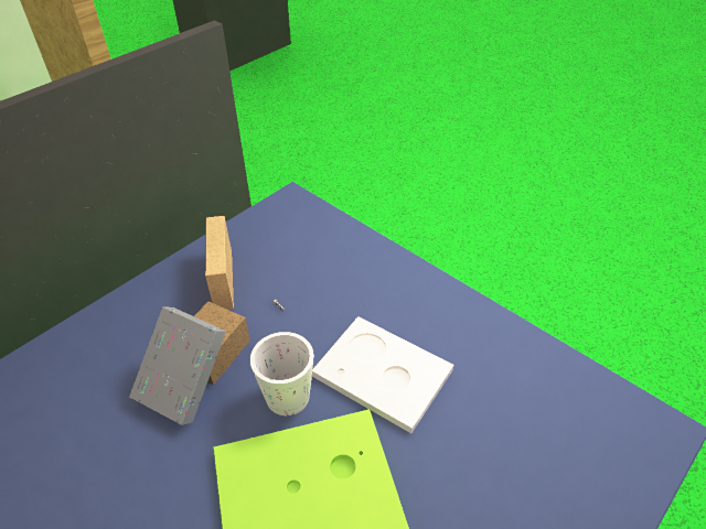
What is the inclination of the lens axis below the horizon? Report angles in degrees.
45°
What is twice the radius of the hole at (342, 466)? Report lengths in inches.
1 inch
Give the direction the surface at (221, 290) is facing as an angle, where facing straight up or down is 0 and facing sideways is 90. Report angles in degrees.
90°
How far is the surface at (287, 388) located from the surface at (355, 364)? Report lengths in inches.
5 inches
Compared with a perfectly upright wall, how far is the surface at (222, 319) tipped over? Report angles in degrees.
90°
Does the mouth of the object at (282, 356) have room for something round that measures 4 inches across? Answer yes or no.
no
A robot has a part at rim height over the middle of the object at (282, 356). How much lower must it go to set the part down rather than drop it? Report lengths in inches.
3 inches
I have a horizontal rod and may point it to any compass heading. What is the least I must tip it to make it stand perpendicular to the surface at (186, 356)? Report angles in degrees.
48°
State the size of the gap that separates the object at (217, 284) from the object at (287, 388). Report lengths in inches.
5 inches
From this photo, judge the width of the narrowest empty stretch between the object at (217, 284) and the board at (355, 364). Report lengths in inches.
6 inches
